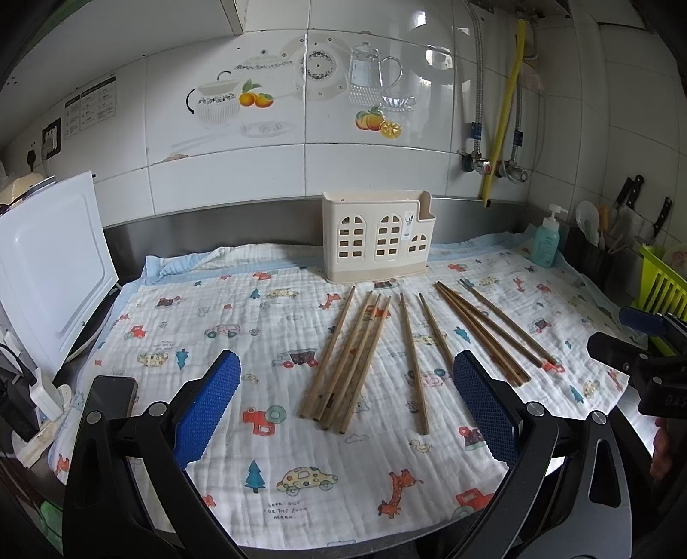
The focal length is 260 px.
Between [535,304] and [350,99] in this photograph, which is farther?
[350,99]

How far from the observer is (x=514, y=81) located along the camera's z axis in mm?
385

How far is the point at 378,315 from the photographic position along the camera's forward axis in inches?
14.83

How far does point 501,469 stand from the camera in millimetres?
169

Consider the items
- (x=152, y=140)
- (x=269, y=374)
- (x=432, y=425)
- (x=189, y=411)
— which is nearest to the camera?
(x=189, y=411)

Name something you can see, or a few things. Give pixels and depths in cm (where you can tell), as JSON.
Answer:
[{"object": "white appliance", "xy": [47, 267]}, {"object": "cartoon-print cloth", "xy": [241, 326], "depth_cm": 34.3}, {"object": "cream plastic utensil holder", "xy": [378, 237], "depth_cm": 42.0}]

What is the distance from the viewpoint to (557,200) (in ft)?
1.778

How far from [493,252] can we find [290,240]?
1.594 ft

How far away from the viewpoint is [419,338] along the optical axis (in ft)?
1.104

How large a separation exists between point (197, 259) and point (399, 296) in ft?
1.274

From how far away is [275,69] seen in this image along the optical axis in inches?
14.53

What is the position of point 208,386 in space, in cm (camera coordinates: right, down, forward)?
(-5.0, 3.9, 8.1)

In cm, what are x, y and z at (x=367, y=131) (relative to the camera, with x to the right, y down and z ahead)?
(4.3, -29.6, 47.6)

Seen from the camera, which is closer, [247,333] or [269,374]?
[269,374]

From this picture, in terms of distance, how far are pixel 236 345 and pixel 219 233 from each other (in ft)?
0.879

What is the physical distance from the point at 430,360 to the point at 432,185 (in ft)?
1.398

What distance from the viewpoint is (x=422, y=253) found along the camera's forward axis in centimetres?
46.9

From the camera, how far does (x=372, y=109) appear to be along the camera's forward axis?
454 millimetres
